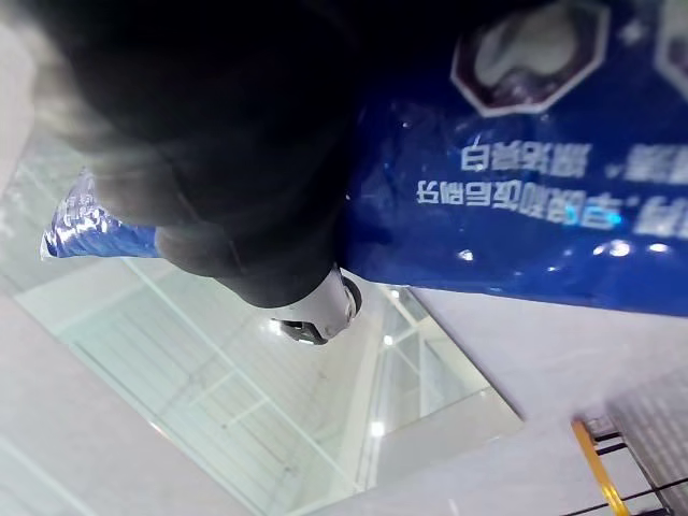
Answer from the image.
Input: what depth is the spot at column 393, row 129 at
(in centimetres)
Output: Close to 6.4 cm.
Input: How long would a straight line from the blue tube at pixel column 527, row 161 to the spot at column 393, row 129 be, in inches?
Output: I get 1.0 in.
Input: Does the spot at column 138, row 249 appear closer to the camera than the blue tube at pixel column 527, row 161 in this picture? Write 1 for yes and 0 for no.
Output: 0
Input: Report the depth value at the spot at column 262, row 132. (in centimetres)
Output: 5.0 cm from the camera.
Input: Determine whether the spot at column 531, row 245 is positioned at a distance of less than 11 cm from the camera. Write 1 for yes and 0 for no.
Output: 1
